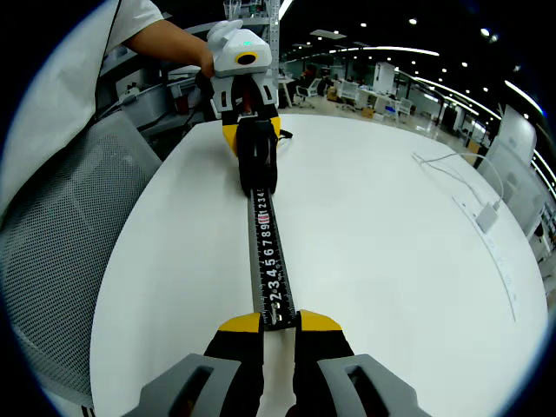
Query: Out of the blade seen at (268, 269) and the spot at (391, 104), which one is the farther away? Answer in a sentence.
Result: Of the blade seen at (268, 269) and the spot at (391, 104), the one with the larger depth is the spot at (391, 104).
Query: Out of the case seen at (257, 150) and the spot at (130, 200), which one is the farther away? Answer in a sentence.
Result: Of the case seen at (257, 150) and the spot at (130, 200), the one with the larger depth is the spot at (130, 200).
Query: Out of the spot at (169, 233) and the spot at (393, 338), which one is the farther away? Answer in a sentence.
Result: Of the spot at (169, 233) and the spot at (393, 338), the one with the larger depth is the spot at (169, 233).
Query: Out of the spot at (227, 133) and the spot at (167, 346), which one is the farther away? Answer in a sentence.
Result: Of the spot at (227, 133) and the spot at (167, 346), the one with the larger depth is the spot at (227, 133).
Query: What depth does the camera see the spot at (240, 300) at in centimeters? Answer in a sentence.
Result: The camera's distance to the spot at (240, 300) comes out to 13.2 centimeters.
